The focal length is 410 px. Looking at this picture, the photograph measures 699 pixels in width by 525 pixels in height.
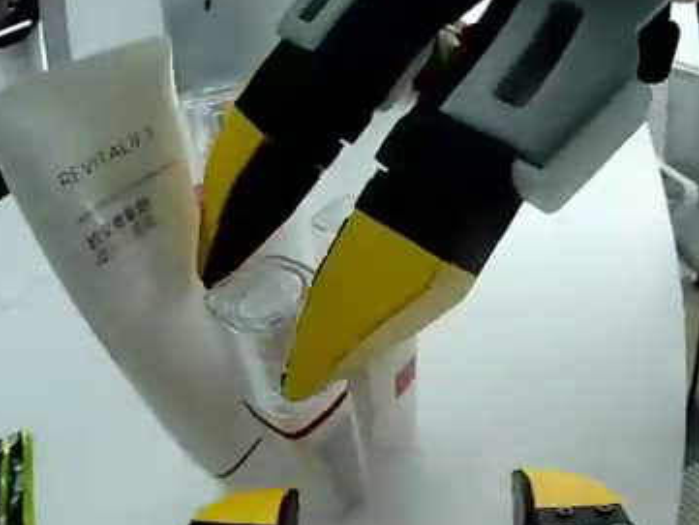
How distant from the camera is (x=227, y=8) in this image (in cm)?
268.0

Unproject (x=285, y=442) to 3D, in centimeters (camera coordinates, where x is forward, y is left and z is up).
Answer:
(12.7, 2.2, -5.9)

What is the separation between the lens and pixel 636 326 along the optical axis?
23.3cm

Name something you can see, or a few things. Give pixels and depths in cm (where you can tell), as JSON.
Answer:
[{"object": "tall white tube marked REVITALIFT", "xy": [101, 198], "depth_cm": 9.2}, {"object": "clear cap", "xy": [264, 293]}]

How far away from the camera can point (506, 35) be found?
6.3 cm

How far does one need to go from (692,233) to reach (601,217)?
1027mm

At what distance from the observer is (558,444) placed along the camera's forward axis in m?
0.174

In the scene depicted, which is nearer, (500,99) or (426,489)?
(500,99)

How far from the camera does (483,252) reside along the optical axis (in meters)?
0.071

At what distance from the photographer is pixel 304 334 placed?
82 mm

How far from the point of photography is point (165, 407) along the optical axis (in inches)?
4.85

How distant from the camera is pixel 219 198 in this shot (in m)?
0.101

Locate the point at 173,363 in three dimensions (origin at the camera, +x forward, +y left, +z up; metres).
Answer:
(0.118, 0.056, -0.030)

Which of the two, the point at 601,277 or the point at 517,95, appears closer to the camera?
the point at 517,95

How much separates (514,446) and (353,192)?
32.6 centimetres

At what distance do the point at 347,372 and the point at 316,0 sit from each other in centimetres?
9.2

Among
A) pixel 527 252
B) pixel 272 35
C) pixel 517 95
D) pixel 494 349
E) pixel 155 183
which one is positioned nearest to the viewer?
pixel 517 95

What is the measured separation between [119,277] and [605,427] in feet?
0.751
